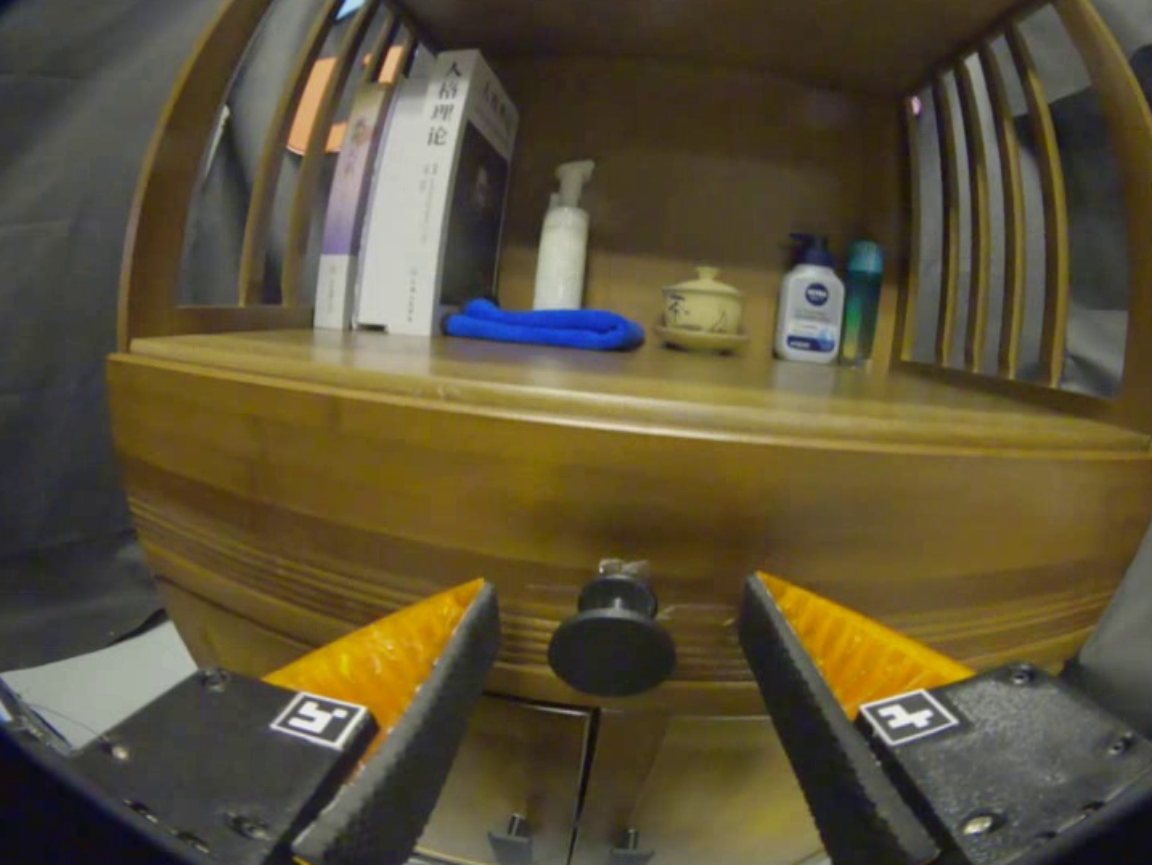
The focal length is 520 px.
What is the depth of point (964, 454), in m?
0.154
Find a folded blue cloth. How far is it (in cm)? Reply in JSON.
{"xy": [543, 325], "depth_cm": 36.6}
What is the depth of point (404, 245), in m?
0.344
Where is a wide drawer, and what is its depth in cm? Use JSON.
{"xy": [627, 504], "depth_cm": 16.3}
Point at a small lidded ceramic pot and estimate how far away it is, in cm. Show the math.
Pixel: (702, 306)
Endpoints: (662, 304), (744, 314)
Apparent size = sqrt((744 - 662)**2 + (314 - 304)**2) = 83 px
True size ~ 7.1 cm
Depth = focal length * true size / apparent size = 520 * 7.1 / 83 = 44.5 cm
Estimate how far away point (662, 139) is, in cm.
47.9
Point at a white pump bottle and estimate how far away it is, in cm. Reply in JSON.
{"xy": [563, 238], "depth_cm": 45.4}
